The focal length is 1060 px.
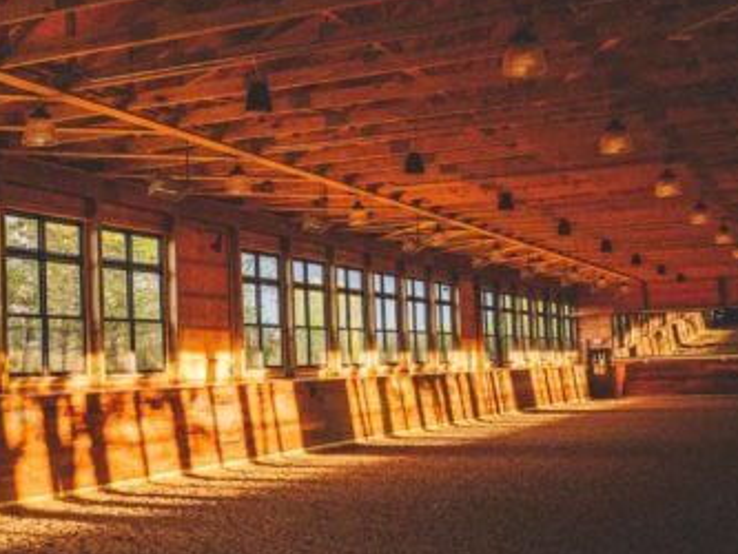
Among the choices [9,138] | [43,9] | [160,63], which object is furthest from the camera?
[9,138]

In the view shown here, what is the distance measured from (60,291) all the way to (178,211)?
2.74m

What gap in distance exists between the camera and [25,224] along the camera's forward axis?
12771 millimetres

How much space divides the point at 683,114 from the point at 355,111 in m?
3.47

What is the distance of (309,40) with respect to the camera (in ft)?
28.4

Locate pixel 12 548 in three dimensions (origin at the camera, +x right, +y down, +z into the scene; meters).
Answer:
(-2.48, 1.89, 7.09)

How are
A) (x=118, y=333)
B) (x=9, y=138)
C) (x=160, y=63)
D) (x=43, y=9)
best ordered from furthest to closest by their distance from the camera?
1. (x=118, y=333)
2. (x=9, y=138)
3. (x=160, y=63)
4. (x=43, y=9)

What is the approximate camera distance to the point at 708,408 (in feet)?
80.0

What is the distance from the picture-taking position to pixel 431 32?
8.15 m

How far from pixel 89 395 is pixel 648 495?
17.9ft

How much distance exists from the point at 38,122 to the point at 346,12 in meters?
2.83

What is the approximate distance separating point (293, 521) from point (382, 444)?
25.8 ft

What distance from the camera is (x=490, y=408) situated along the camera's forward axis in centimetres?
2315

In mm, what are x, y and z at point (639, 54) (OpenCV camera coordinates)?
(2405, -2009, 9927)

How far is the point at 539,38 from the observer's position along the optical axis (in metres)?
8.67

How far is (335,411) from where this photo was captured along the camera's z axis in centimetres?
1608

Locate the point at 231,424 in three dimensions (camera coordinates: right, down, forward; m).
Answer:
(-1.74, 1.86, 13.19)

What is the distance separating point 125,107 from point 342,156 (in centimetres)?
397

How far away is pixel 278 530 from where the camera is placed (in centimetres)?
767

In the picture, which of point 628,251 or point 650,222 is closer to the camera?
point 650,222

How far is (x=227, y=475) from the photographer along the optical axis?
38.3 feet

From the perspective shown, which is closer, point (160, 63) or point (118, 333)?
point (160, 63)
